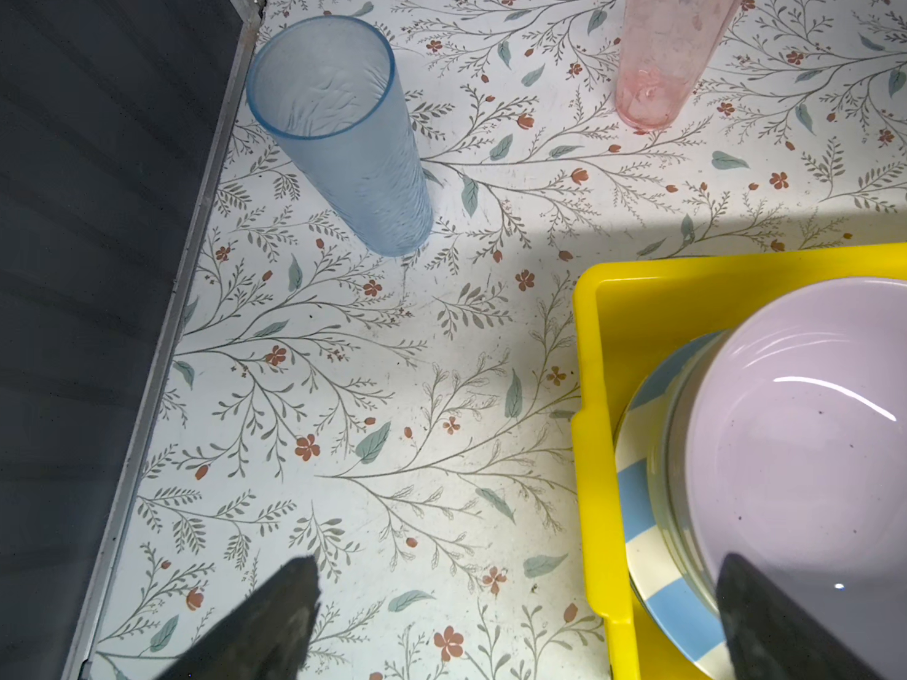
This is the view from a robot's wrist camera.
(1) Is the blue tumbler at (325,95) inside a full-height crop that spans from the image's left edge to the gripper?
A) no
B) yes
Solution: B
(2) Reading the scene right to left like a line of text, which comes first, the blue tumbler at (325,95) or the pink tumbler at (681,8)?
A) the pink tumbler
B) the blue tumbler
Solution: A
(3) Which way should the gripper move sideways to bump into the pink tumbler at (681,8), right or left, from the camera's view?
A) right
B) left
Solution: A
